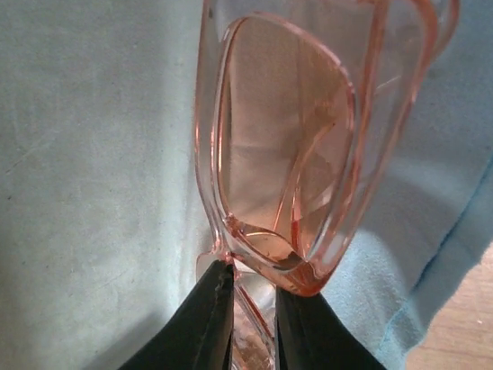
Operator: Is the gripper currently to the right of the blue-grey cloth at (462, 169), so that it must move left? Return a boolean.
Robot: false
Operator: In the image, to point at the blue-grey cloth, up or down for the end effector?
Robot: up
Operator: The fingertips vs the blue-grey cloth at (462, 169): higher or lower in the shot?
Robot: lower
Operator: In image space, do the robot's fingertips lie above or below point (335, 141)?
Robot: below
